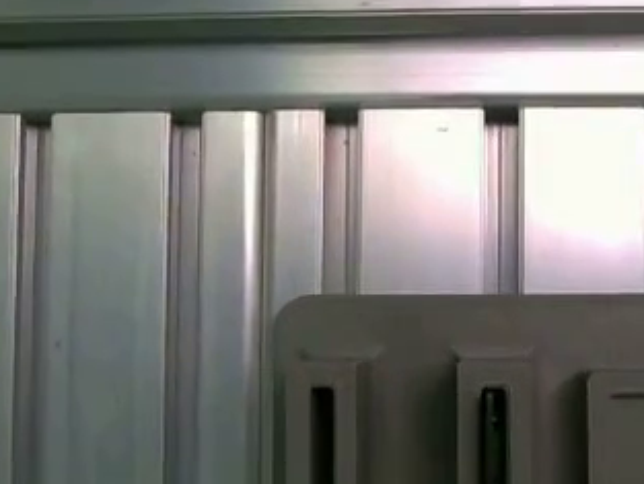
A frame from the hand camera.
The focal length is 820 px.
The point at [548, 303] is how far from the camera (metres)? About 0.183 metres.
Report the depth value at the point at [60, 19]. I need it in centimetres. Somewhere near 20.8 centimetres.
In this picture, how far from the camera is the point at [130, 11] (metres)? The camera is 0.205 metres from the point at [130, 11].
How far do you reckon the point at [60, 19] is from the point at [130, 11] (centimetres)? Estimated: 1.7 centimetres.
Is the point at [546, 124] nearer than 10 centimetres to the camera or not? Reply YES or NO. NO
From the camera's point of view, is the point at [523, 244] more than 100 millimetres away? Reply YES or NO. YES
